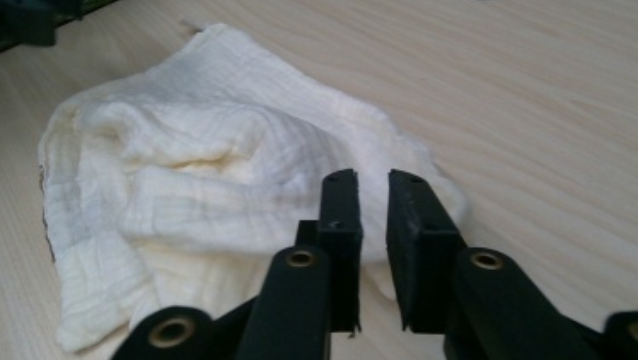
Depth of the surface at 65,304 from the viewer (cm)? Maybe 17.9 centimeters.
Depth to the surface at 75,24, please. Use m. 0.341 meters.
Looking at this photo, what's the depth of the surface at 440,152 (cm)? Around 20.3 centimeters.
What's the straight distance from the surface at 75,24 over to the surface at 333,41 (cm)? 24.4 centimeters or so.
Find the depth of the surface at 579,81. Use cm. Roughly 22.1 centimeters from the viewpoint.
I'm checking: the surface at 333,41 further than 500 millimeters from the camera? No
